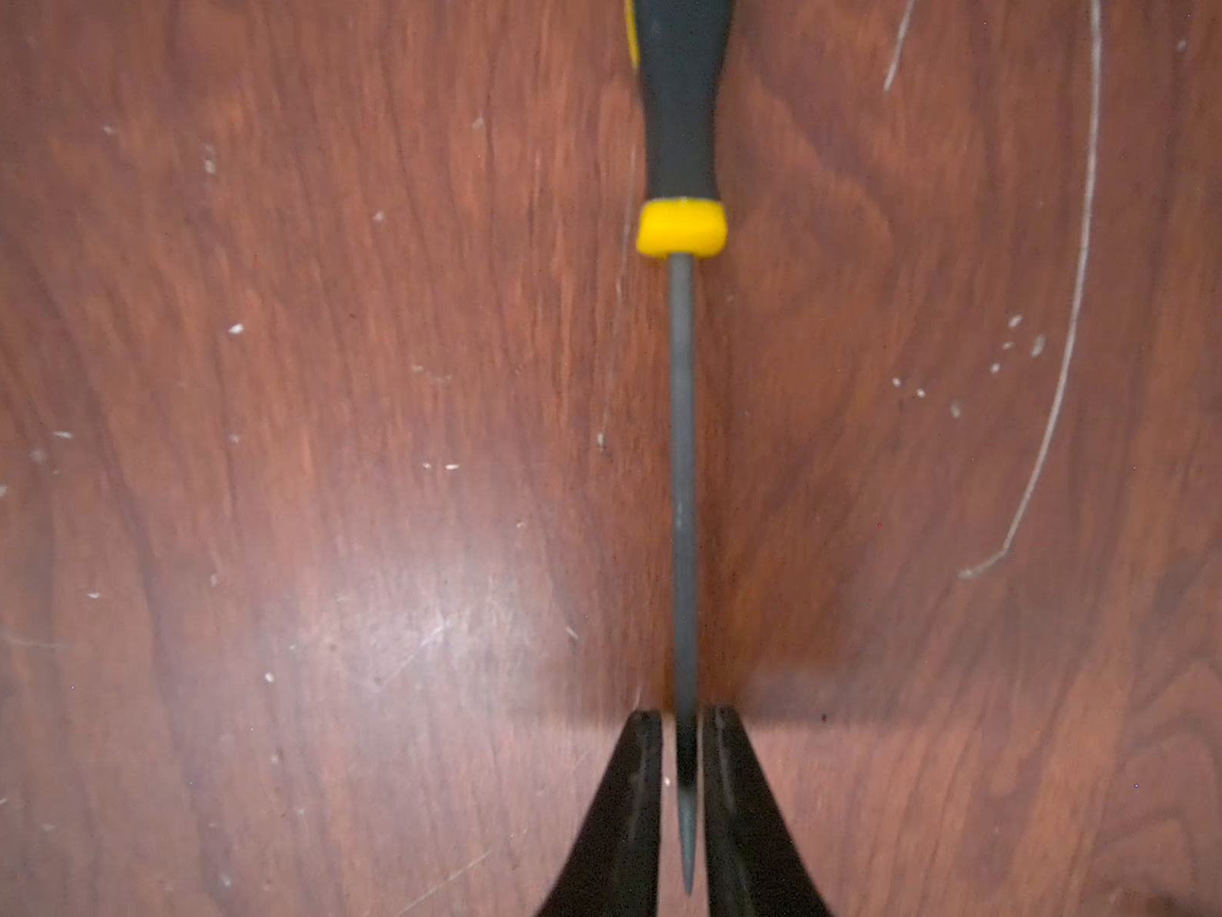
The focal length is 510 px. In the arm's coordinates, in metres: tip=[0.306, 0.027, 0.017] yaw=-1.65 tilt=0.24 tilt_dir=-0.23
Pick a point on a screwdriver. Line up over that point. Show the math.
Screwdriver: at (688, 234)
Going straight down, the gripper lands at: (688, 712)
Error right in the image ≈ -0.001 m
Error up in the image ≈ 0.082 m
Image right, in the arm's axes = (cos(yaw), sin(yaw)) = (cos(-1.65), sin(-1.65)) = (-0.079, -0.997)
Image up, in the arm's axes = (-sin(yaw), cos(yaw)) = (0.997, -0.079)
Move = error right × image right + error up × image up = -0.001 × (-0.079, -0.997) + 0.082 × (0.997, -0.079) = (0.082, -0.005) m
Goal = tip + move = (0.306, 0.027) + (0.082, -0.005) = (0.388, 0.022) m
Length of the move = √(0.082² + (-0.005)²) = 0.082 m
Lined up already (within 0.02 m)? 0.082 ≥ 0.02, so no
